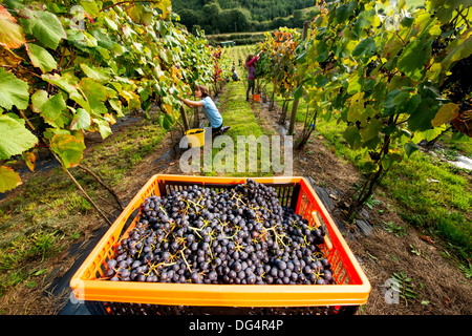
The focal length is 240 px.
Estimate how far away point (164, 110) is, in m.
2.50
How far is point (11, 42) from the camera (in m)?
1.29
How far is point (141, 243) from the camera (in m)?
1.66
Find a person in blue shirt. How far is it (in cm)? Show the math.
Position in the image: (208, 109)
Edges: (195, 88), (222, 132)
Apparent size = √((222 - 195)² + (132 - 88)²) = 52 px
Actual size ≈ 92.5 cm
Depth = focal length · actual size / apparent size = 240 · 92.5 / 52 = 426.9 cm
